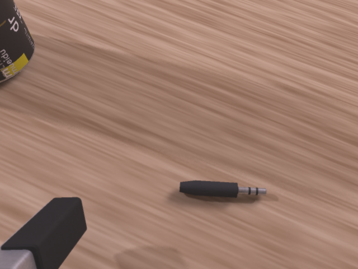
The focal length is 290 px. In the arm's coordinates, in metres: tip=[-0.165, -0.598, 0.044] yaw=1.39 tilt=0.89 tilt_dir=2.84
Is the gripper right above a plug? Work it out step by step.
Plug: pixel (218, 189)
Where the gripper would land, going straight down: (218, 231)
Gap right in the image ~ -0.001 m
Gap up in the image ~ 0.017 m
Image right, in the arm's axes = (cos(yaw), sin(yaw)) = (cos(1.39), sin(1.39)) = (0.180, 0.984)
Image up, in the arm's axes = (-sin(yaw), cos(yaw)) = (-0.984, 0.180)
Move = gap right * image right + gap up * image up = -0.001 * (0.180, 0.984) + 0.017 * (-0.984, 0.180) = (-0.017, 0.002) m
Target = tip + move = (-0.165, -0.598) + (-0.017, 0.002) = (-0.182, -0.596) m
Length of the move = sqrt((-0.017)**2 + 0.002**2) = 0.017 m
Lined up (within 0.02 m)? 0.017 < 0.02, so yes
